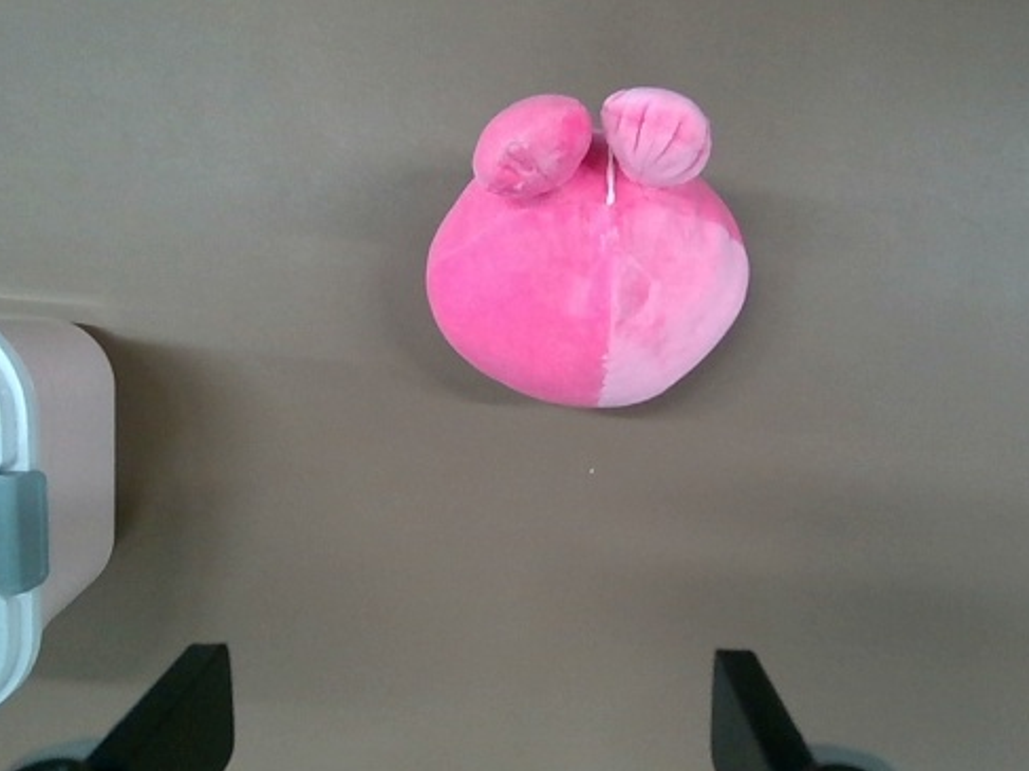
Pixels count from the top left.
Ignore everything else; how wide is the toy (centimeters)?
17.8
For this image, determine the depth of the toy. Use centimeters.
41.9
